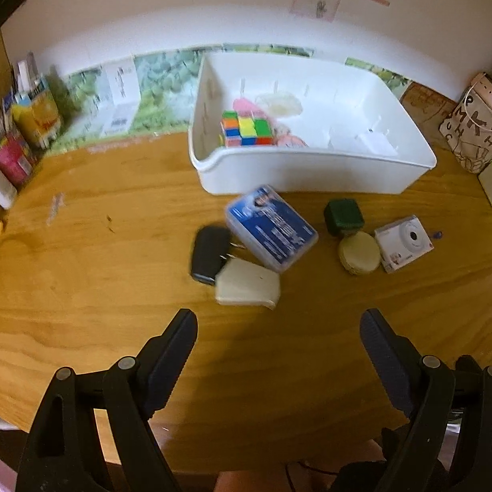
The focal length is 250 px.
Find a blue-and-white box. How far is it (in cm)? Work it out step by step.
Location: (272, 229)
Opposite edges: (240, 198), (300, 258)
Size in the image = √((300 - 240)² + (258 - 198)²) = 85 px
Actual size ≈ 8.7 cm
Depth = focal length × actual size / size in the image = 250 × 8.7 / 85 = 25.6 cm
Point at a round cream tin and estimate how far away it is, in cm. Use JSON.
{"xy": [360, 253], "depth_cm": 26.6}
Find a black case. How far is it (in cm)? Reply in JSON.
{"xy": [210, 253], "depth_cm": 23.0}
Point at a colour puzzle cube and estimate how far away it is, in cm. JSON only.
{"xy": [248, 129], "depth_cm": 26.1}
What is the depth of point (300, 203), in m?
0.300
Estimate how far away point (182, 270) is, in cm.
24.2
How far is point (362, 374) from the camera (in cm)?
22.7
